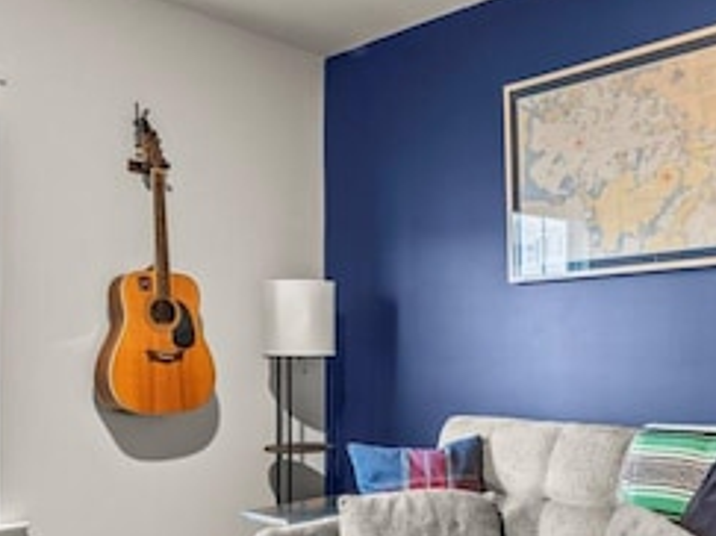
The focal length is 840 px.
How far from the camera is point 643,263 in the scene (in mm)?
2737

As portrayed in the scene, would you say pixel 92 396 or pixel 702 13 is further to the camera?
pixel 92 396

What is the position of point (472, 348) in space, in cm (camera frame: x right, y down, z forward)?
(47, 33, 332)

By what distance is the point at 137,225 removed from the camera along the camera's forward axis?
3434 mm

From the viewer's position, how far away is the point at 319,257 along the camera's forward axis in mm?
4078

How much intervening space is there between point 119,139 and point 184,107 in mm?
328

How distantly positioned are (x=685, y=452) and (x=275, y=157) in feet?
7.60

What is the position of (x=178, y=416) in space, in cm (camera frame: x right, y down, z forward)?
(-70, 61, 349)

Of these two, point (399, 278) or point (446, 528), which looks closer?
point (446, 528)

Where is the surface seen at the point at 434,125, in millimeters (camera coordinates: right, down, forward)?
(340, -575, 3573)

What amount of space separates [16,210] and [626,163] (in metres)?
2.10

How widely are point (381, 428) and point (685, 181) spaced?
1.73 meters

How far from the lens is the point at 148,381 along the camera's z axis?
10.7 ft

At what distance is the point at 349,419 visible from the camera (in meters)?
3.86

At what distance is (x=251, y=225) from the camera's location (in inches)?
150

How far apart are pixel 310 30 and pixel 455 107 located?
2.55 feet

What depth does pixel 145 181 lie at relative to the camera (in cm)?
347

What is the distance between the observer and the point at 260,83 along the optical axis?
3909mm

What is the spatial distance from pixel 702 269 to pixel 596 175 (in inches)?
20.9

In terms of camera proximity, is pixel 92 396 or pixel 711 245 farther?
pixel 92 396

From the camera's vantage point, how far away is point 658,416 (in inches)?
104
